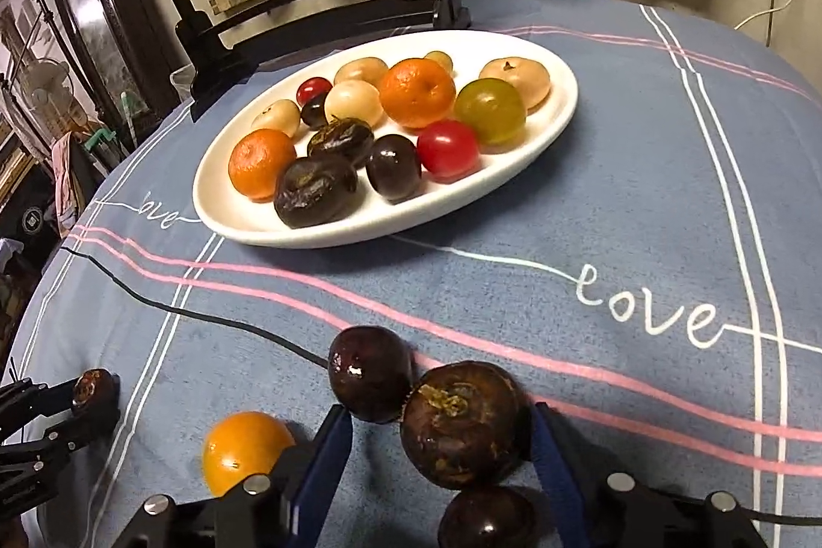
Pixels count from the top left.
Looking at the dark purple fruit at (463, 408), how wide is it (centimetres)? Close to 3.6 centimetres.
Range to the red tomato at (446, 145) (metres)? Estimated at 0.160 metres.
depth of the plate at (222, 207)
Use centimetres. I'd say 19.0 centimetres.
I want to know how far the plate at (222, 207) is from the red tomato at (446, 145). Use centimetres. I'd say 13.9 centimetres.
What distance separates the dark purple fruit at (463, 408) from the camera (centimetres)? Somewhere near 11.1 centimetres.
